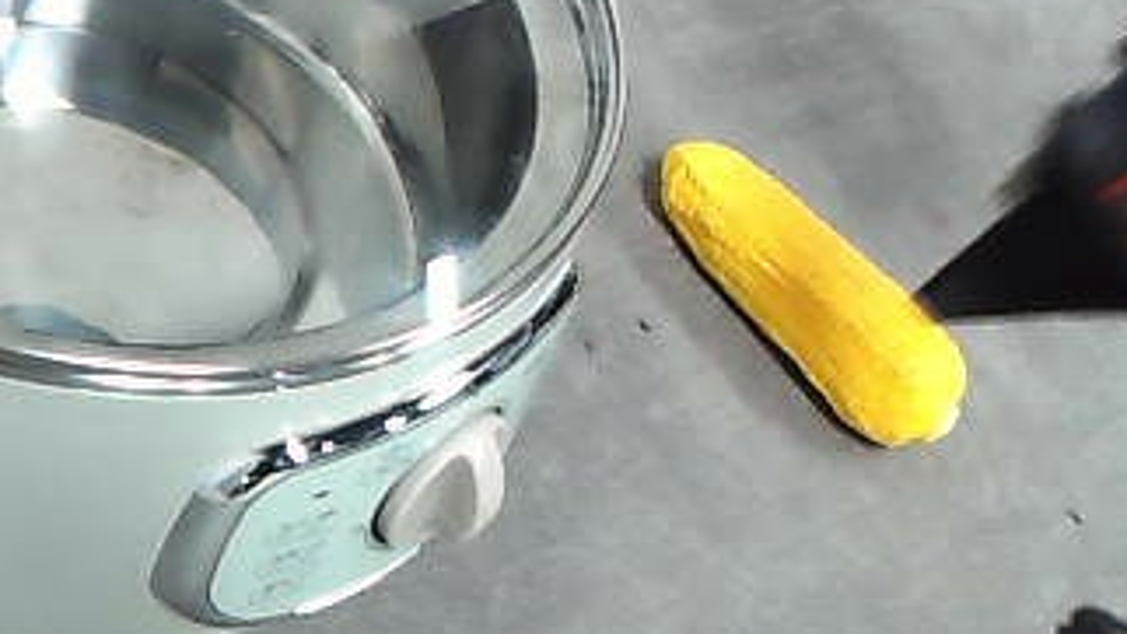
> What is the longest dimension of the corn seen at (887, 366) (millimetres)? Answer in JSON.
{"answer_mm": 136}
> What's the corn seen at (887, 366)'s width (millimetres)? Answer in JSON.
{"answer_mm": 41}
